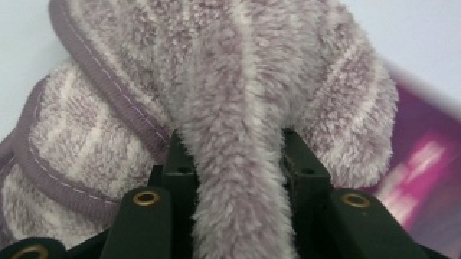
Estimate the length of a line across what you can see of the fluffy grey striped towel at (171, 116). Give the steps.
Actual span: about 13.4 cm
Edges: (41, 82), (382, 172)
Span in pixels = sqrt((382 - 41)^2 + (172 - 82)^2) = 353 px
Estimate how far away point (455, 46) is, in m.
0.143
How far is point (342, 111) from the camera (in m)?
0.093
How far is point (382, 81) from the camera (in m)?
0.098
